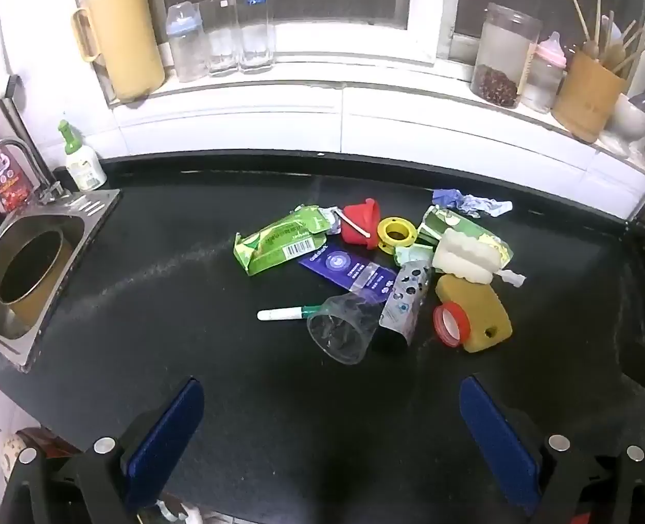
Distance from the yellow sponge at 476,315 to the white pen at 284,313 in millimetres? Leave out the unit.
228
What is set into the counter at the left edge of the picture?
It is a metal sink.
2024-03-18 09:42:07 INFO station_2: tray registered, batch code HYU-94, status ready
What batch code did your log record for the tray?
HYU-94
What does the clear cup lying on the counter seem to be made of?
Clear plastic
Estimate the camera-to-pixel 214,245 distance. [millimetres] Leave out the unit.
444
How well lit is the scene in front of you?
Brightly lit
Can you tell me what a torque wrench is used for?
It tightens a bolt or nut to a chosen amount of turning force.
